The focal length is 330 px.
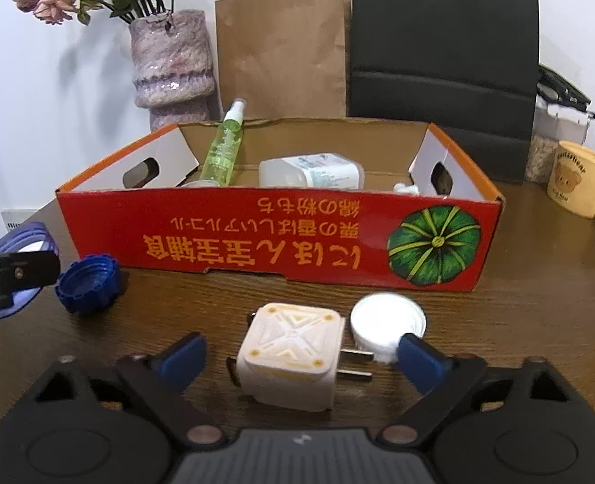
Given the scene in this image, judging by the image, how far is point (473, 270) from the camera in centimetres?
19.6

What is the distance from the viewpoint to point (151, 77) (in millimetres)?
415

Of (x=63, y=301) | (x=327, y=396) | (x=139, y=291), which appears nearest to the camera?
(x=327, y=396)

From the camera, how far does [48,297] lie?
8.56 inches

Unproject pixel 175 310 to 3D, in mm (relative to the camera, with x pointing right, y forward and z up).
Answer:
(-80, 207, -44)

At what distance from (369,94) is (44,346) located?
43.1 cm

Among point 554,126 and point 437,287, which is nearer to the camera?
point 437,287

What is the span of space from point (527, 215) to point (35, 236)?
44.6 cm

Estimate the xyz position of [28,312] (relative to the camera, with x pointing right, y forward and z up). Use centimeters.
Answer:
(-22.1, 20.2, -5.4)

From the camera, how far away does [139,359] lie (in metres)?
0.087

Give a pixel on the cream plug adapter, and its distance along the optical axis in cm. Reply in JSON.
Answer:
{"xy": [291, 358], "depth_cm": 13.3}

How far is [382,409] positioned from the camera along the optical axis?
0.141 m

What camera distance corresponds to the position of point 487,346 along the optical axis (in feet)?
0.547

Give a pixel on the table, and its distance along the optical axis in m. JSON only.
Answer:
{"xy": [549, 293], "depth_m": 0.200}

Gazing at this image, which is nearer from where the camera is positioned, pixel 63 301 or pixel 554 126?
pixel 63 301

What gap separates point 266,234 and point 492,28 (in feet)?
1.280

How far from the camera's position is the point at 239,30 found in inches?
17.09

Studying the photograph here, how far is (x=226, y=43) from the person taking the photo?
45.3 cm

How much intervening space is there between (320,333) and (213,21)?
55.5cm
